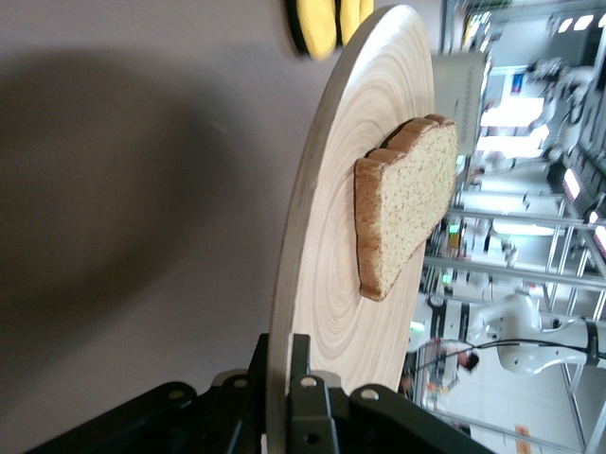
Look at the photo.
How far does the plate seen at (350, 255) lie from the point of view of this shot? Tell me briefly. The plate seen at (350, 255) sits 8.9 inches from the camera.
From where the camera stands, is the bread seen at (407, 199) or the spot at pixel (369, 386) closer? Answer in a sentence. Of the bread seen at (407, 199) and the spot at pixel (369, 386), the camera is closer to the spot at pixel (369, 386).
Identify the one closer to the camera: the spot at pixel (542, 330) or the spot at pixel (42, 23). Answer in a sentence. Looking at the spot at pixel (542, 330) and the spot at pixel (42, 23), the camera sits closer to the spot at pixel (42, 23).
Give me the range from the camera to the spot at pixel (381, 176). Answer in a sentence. By my estimate, the spot at pixel (381, 176) is 7.7 inches from the camera.
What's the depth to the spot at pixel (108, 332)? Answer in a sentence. The estimated depth of the spot at pixel (108, 332) from the camera is 7.9 inches.
